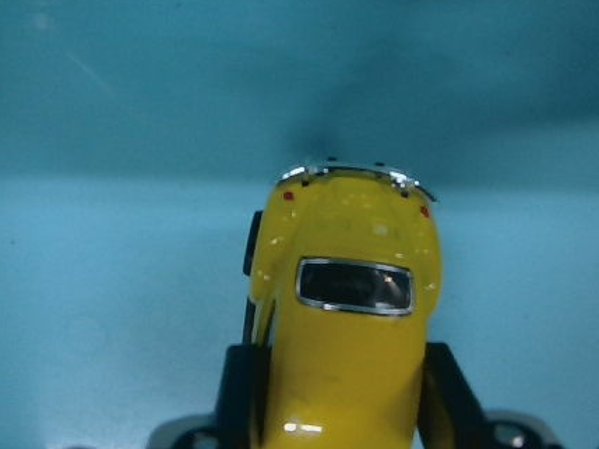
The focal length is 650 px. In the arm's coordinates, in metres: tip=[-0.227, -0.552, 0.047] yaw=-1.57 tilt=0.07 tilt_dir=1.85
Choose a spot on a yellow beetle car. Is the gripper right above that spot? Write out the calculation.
Yellow beetle car: at (344, 253)
Spot straight below the gripper: (338, 387)
Error right in the image ≈ 0.002 m
Error up in the image ≈ 0.037 m
Image right, in the arm's axes = (cos(yaw), sin(yaw)) = (cos(-1.57), sin(-1.57)) = (0.001, -1.000)
Image up, in the arm's axes = (-sin(yaw), cos(yaw)) = (1.000, 0.001)
Move = error right * image right + error up * image up = 0.002 * (0.001, -1.000) + 0.037 * (1.000, 0.001) = (0.037, -0.002) m
New position = tip + move = (-0.227, -0.552) + (0.037, -0.002) = (-0.190, -0.554) m
Distance to move = sqrt(0.037^2 + (-0.002)^2) = 0.037 m
Lined up (within 0.02 m)? 0.037 >= 0.02, so no
